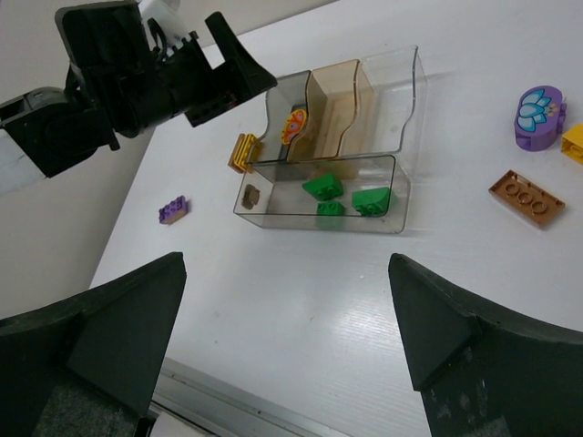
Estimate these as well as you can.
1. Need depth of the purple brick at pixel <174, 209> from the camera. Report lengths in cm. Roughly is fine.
67
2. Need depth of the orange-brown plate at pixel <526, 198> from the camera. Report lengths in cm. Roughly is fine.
37
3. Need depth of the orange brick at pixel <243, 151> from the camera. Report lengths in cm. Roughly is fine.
61
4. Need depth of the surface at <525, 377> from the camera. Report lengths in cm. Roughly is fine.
6
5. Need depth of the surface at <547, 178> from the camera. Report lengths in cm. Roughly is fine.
37
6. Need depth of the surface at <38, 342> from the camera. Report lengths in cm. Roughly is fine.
7
